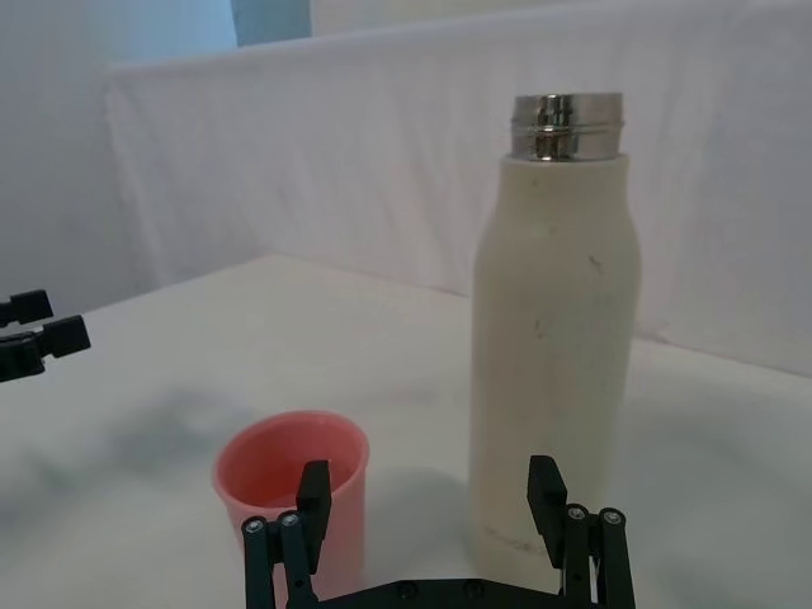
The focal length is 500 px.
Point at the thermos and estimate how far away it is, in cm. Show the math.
Pixel: (555, 331)
Opposite edges: (472, 337), (631, 344)
Size in pixels = sqrt((631 - 472)^2 + (344 - 337)^2) = 159 px
Real size ≈ 5.9 cm
Distance from the camera = focal length * real size / size in pixels = 500 * 5.9 / 159 = 18.6 cm
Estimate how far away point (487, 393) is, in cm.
20.1
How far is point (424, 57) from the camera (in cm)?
52.1
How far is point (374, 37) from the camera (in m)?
0.548
